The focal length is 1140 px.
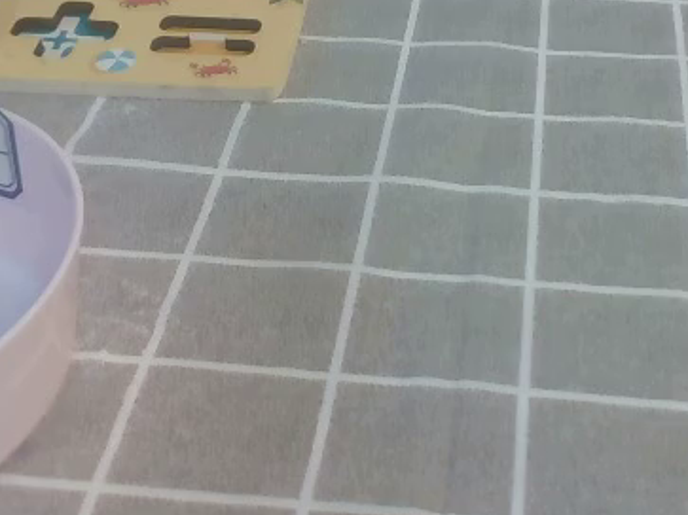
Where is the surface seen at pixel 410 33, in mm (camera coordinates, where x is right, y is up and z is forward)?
(24, 81, 411)

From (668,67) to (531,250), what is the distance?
4.28 inches

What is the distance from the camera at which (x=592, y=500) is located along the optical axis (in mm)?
261

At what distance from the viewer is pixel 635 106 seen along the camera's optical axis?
37.3 centimetres

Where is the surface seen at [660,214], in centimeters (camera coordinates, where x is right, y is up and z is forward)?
(9.3, 1.3, 33.3)

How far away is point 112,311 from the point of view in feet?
1.03

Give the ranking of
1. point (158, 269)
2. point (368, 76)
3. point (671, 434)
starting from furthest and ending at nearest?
point (368, 76) > point (158, 269) > point (671, 434)

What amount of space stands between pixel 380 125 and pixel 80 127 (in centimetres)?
9.6

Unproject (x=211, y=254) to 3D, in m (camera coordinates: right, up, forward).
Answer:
(-0.038, 0.001, 0.329)

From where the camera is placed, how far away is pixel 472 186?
1.136 ft

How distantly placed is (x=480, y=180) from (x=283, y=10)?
0.12 metres

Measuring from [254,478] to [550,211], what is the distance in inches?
4.86

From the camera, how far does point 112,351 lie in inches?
11.94

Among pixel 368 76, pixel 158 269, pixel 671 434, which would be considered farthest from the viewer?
pixel 368 76

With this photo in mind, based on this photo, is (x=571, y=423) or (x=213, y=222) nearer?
(x=571, y=423)

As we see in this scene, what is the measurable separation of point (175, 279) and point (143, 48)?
0.12 metres

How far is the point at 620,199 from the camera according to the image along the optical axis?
13.33 inches

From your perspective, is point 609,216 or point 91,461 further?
point 609,216

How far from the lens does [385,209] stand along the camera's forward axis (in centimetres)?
34.0

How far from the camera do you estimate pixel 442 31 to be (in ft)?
1.35

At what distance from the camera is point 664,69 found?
38.8 cm

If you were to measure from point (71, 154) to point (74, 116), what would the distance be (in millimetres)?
20

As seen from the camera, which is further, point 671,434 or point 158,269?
point 158,269
